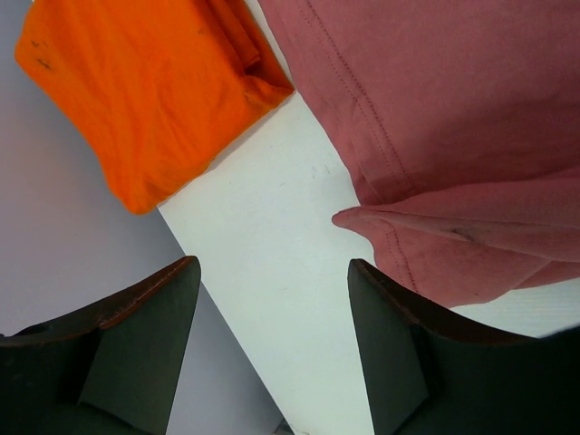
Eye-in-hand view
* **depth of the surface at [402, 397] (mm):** 84
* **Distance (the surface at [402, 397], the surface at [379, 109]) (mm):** 137
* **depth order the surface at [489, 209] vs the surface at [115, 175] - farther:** surface at [115, 175]
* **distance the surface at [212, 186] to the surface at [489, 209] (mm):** 222
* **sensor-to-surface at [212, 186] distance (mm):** 308
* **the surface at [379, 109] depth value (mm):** 177
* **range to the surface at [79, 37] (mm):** 290
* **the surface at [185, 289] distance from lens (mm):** 133
